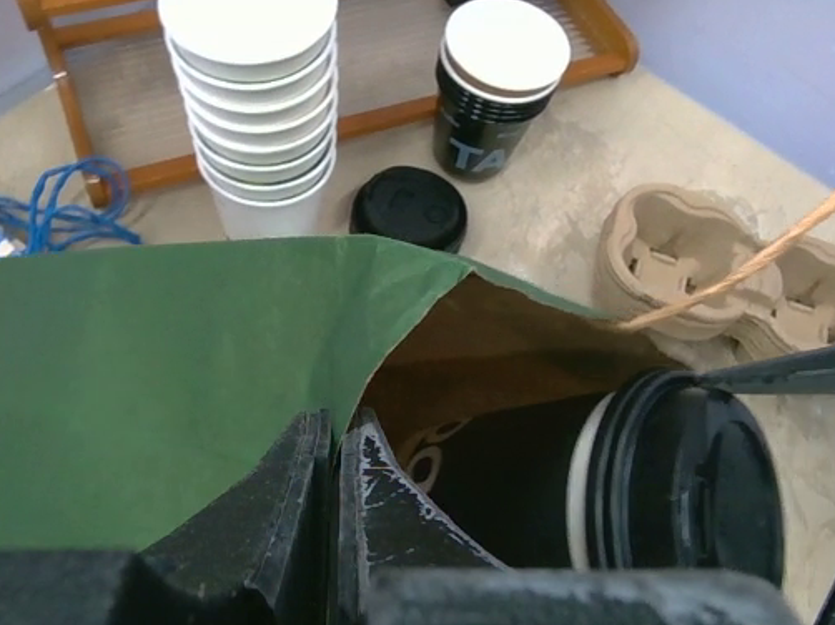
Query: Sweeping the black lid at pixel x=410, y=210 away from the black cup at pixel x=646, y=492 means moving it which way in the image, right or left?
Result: Left.
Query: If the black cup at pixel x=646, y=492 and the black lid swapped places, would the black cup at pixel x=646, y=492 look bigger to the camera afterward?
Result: No.
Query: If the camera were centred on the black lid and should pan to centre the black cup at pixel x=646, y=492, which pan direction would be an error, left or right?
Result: Left.
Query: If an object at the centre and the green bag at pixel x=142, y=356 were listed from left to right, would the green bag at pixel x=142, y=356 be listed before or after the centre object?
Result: Before.
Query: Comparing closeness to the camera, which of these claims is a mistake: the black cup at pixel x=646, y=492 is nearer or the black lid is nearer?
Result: The black lid is nearer.
